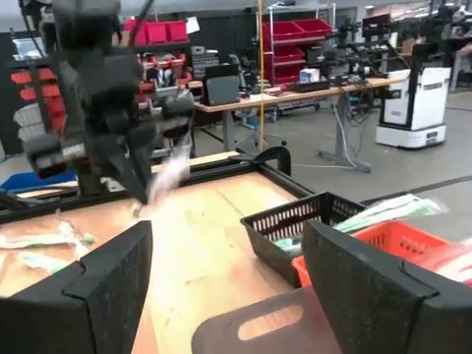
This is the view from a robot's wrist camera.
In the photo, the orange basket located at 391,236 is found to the right of the gripper.
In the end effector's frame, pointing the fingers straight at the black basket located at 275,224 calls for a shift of 9.9 centimetres right and 15.7 centimetres down.
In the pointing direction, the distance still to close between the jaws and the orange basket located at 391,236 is 22.3 centimetres.
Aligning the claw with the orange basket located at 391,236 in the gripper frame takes 21.6 centimetres right and 13.5 centimetres down.
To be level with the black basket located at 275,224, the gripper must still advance 29.1 centimetres.
